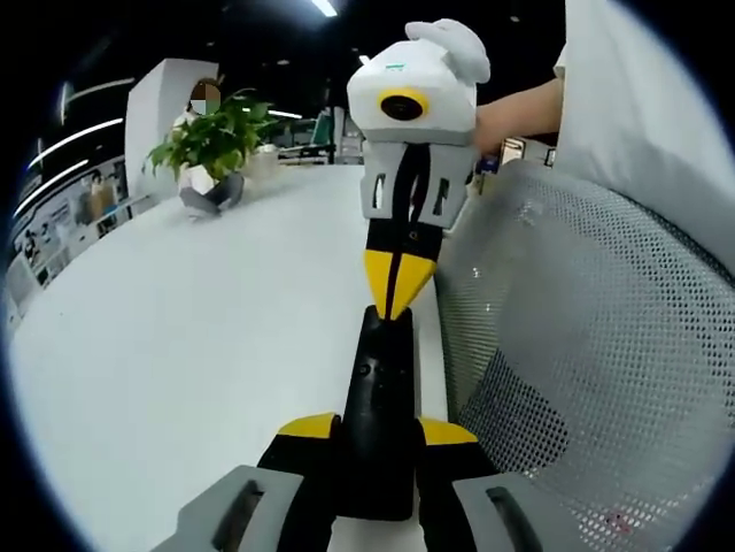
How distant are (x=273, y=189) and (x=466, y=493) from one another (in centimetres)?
80.4

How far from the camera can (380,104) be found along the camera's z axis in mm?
105

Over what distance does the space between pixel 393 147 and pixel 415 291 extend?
0.10m

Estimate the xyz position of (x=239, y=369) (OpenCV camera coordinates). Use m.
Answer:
(-0.098, 0.050, 0.143)

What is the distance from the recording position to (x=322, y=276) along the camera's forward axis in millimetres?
248

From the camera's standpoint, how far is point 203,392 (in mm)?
122

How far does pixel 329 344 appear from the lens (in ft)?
0.57

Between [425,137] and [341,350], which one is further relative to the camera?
[341,350]

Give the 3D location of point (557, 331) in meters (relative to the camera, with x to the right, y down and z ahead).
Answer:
(0.105, 0.020, 0.115)

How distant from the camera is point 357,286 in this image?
0.778ft

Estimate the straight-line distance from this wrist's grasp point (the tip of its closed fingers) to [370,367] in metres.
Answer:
0.01

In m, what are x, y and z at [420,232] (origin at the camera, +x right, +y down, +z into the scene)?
(0.026, -0.041, 0.150)

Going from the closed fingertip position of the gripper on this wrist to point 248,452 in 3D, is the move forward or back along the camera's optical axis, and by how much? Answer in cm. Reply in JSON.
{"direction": "back", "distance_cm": 2.6}

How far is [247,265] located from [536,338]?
0.975 feet

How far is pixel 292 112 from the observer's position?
4.19 meters

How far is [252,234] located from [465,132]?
1.122 ft

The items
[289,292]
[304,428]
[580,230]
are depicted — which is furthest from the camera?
[289,292]

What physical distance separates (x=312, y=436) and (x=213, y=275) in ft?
0.80

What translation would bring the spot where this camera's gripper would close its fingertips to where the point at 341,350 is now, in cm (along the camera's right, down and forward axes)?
(-2.5, -1.3, 4.5)

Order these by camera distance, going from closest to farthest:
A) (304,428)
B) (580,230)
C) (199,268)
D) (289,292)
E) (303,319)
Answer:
(304,428)
(580,230)
(303,319)
(289,292)
(199,268)

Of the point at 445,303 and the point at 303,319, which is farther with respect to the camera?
the point at 445,303

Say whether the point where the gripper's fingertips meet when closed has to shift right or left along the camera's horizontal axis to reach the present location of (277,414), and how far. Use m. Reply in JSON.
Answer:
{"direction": "left", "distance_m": 0.058}

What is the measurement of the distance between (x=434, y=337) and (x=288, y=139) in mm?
6213

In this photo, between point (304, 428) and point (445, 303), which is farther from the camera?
point (445, 303)

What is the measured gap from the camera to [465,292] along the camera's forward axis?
0.21 m

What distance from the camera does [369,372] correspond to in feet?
0.42

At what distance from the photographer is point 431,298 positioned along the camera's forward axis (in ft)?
0.75
